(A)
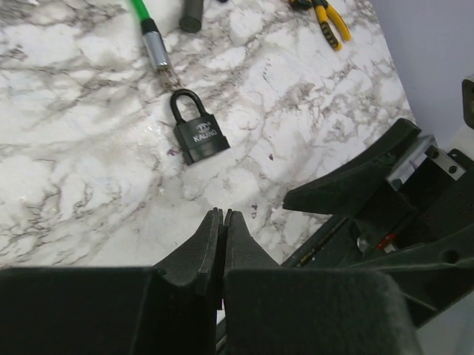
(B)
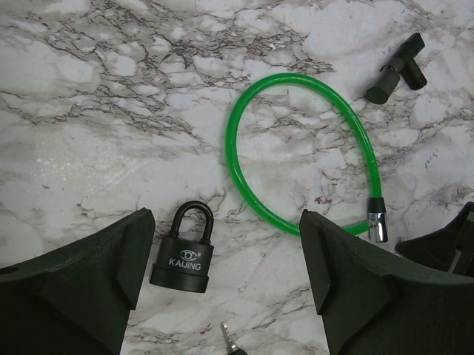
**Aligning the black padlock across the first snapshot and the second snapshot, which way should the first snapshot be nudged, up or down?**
down

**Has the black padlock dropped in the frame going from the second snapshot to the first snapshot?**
no

